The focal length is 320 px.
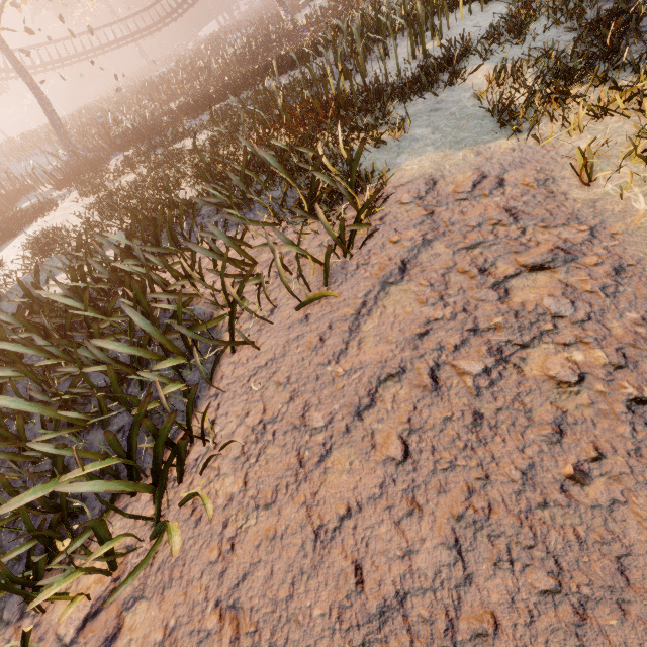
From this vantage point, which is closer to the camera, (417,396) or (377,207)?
(417,396)

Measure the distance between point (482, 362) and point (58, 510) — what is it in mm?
3316

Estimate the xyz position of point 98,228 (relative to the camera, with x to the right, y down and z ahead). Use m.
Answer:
(-5.48, -2.30, 7.88)

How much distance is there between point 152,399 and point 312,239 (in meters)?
2.55

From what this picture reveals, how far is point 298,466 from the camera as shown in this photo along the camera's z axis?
7.01ft

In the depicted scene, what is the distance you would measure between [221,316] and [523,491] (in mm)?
2925

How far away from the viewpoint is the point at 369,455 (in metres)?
2.04

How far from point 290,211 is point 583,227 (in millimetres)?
3312

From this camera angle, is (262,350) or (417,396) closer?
(417,396)

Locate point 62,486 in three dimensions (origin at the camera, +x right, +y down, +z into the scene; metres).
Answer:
(-1.51, 0.94, 1.86)

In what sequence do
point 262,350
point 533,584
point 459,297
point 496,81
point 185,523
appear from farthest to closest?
point 496,81 > point 262,350 > point 459,297 > point 185,523 > point 533,584

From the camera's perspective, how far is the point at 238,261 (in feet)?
12.9

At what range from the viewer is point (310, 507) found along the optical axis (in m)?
1.94

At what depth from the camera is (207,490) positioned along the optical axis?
89.0 inches

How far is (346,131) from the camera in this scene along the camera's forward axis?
19.7 feet

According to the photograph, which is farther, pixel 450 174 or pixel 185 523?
pixel 450 174

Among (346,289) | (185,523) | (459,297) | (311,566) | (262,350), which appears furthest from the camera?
(346,289)

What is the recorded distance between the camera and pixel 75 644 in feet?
6.32

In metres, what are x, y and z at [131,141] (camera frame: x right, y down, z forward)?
(-8.86, -8.43, 14.95)

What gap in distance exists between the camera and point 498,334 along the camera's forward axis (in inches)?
94.3

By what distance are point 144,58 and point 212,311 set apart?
68427mm

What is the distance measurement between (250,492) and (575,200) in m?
3.88

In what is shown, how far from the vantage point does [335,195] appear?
432 cm
